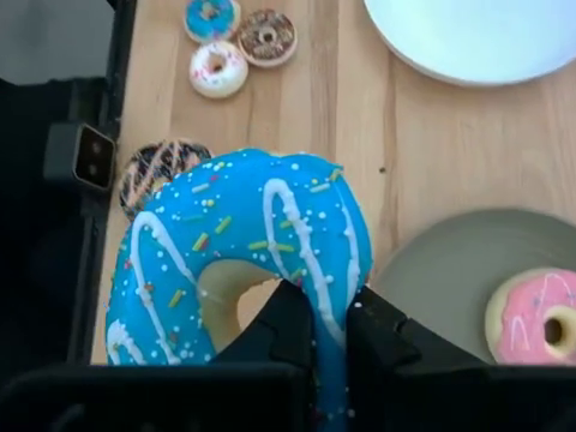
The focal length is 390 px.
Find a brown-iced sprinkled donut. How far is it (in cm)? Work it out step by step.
Pixel: (267, 36)
Endpoints: (241, 26), (293, 51)
Span in pixels = sqrt((293 - 241)^2 + (51 - 26)^2) = 58 px
True span ≈ 4.8 cm
Distance = focal length * true span / span in pixels = 390 * 4.8 / 58 = 32.3 cm
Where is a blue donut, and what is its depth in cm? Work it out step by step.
Pixel: (210, 28)
Endpoints: (186, 21), (237, 21)
Span in pixels = 237 - 186 = 51 px
True span ≈ 4.2 cm
Distance = focal length * true span / span in pixels = 390 * 4.2 / 51 = 32.1 cm
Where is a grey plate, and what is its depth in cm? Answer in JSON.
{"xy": [439, 280], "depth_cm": 26.9}
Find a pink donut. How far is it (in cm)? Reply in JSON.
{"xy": [557, 324], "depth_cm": 24.0}
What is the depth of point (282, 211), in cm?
8.8
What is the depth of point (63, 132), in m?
0.27
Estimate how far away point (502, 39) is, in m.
0.30
